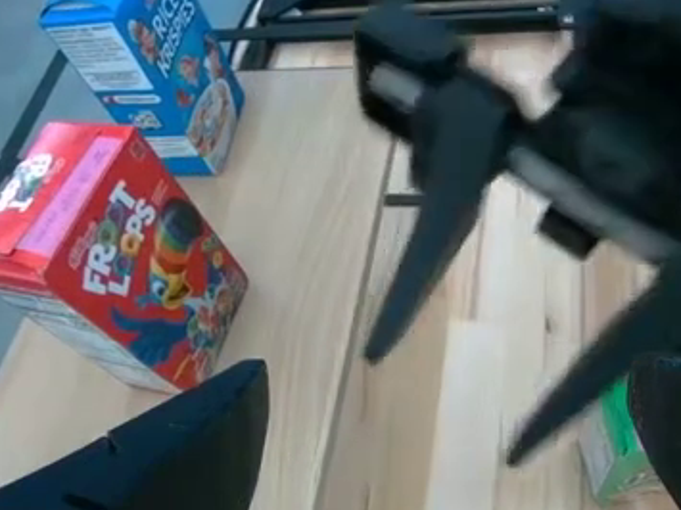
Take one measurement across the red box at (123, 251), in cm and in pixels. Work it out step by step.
Actual span ~ 12.2 cm
Opposite edges: (11, 175), (228, 323)
Span in pixels = sqrt((228 - 11)**2 + (323 - 175)**2) = 263 px
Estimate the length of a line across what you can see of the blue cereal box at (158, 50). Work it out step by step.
Actual span ~ 7.9 cm
Opposite edges: (90, 87), (208, 23)
Span in pixels = sqrt((208 - 90)**2 + (87 - 23)**2) = 134 px
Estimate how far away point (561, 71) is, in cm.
18.9
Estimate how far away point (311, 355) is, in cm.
31.4
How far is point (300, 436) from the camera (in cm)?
29.2
